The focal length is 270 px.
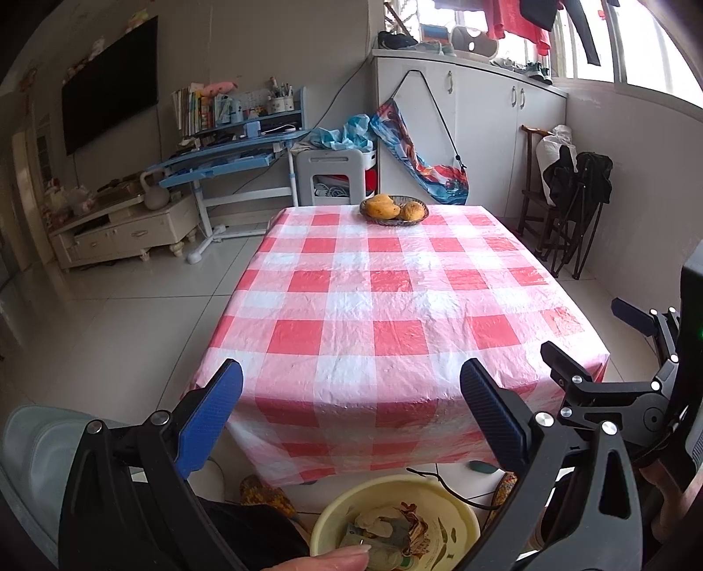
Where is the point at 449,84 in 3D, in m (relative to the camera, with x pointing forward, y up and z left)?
(1.018, 1.021, -0.505)

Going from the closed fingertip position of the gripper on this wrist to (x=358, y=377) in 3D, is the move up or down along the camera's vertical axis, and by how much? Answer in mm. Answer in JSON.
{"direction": "down", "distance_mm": 52}

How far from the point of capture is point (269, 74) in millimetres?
1147

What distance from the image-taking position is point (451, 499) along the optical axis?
0.886ft

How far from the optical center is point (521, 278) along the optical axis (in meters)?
0.36

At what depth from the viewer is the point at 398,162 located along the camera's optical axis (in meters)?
1.28

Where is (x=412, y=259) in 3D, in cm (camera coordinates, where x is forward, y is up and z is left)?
(42.4, 4.2, -10.1)

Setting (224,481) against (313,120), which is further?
(313,120)

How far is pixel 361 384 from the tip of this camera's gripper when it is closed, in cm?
12.2

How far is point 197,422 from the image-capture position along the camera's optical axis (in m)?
0.07

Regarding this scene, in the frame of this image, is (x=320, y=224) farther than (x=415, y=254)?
Yes

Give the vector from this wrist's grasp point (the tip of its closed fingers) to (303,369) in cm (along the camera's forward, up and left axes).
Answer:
(12.5, -4.7, 4.5)

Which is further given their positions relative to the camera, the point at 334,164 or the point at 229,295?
the point at 334,164

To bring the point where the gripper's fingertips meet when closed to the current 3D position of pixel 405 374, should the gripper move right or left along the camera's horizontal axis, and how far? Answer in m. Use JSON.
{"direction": "right", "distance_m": 0.054}

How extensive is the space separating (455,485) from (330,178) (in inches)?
53.75

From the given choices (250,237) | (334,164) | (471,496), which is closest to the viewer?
(471,496)

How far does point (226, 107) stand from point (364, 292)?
1.48m

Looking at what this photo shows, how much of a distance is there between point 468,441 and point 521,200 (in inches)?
63.39

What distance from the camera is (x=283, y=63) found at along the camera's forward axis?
1112 millimetres

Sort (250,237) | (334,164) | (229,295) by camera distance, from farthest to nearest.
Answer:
(250,237), (334,164), (229,295)

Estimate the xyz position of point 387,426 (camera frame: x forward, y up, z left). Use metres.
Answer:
(0.250, -0.145, -0.038)

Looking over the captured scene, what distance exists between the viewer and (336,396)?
0.23 m

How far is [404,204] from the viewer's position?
582 millimetres

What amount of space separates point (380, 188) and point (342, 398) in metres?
1.30

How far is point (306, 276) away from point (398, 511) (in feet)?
1.49

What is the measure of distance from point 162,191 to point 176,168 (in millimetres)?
287

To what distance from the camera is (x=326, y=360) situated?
265 millimetres
